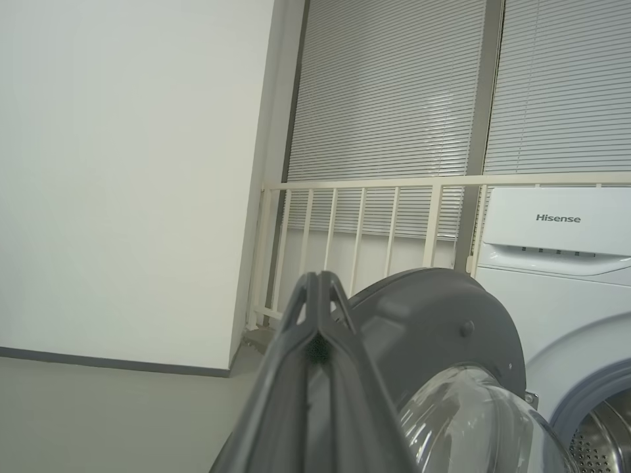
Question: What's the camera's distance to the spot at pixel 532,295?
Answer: About 47 centimetres.

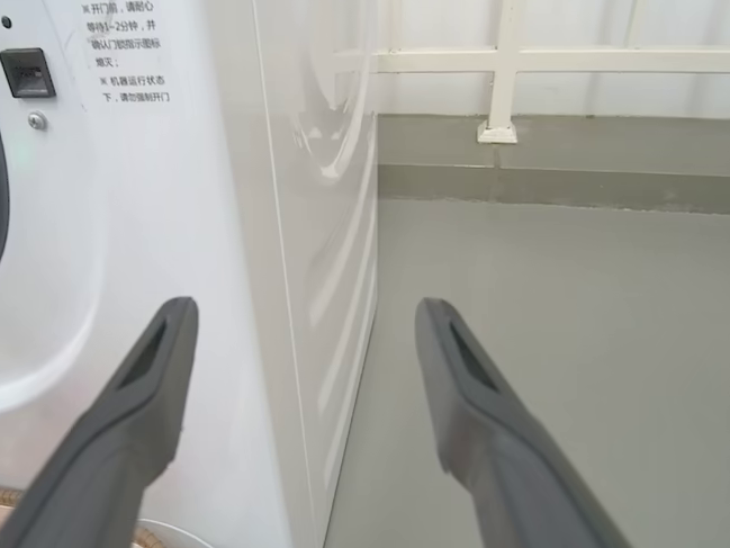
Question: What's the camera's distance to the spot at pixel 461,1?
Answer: About 111 centimetres.

